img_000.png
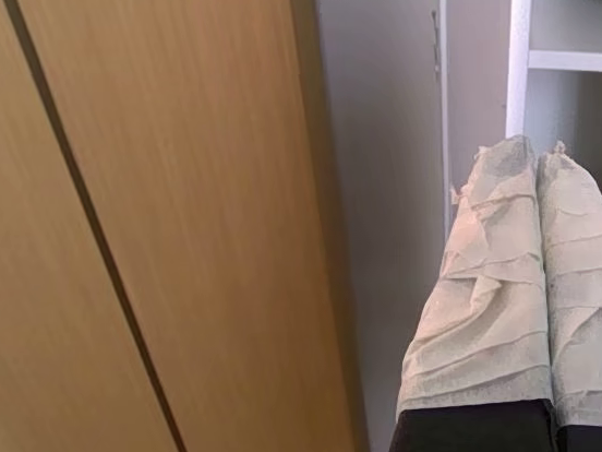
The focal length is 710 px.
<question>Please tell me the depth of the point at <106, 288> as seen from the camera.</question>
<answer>0.58 metres.</answer>
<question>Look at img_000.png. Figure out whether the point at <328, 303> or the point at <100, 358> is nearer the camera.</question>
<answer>The point at <328, 303>.</answer>
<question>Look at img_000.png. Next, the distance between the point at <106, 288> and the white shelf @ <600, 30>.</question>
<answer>0.48 metres.</answer>
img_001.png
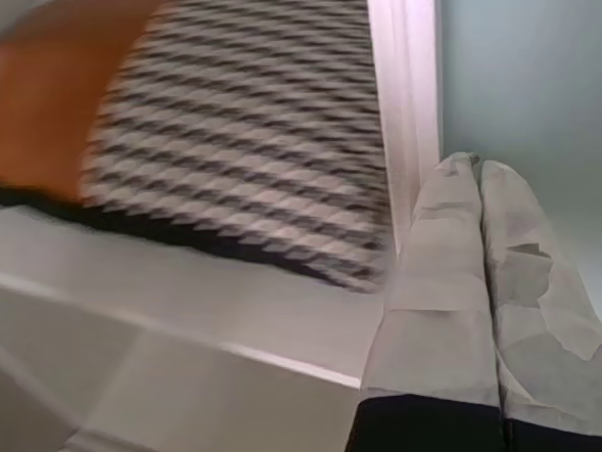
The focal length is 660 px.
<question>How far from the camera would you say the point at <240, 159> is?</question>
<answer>0.48 metres.</answer>
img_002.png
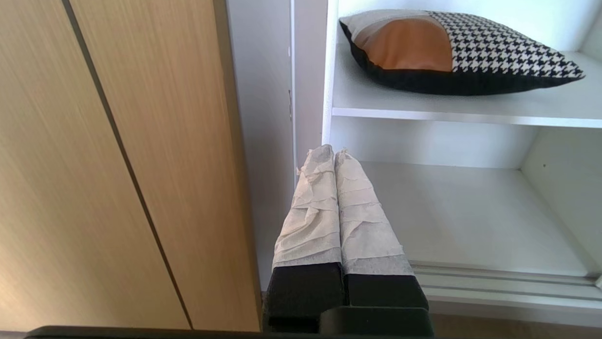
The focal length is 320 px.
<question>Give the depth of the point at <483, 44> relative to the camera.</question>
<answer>0.64 metres.</answer>
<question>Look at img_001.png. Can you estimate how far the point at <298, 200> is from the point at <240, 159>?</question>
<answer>0.05 metres.</answer>
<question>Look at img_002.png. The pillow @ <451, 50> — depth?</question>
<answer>0.63 metres.</answer>
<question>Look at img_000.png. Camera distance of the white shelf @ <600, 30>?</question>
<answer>0.62 metres.</answer>
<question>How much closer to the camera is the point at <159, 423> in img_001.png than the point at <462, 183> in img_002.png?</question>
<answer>0.18 metres.</answer>
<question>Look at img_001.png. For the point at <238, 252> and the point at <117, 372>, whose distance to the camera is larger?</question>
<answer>The point at <117, 372>.</answer>
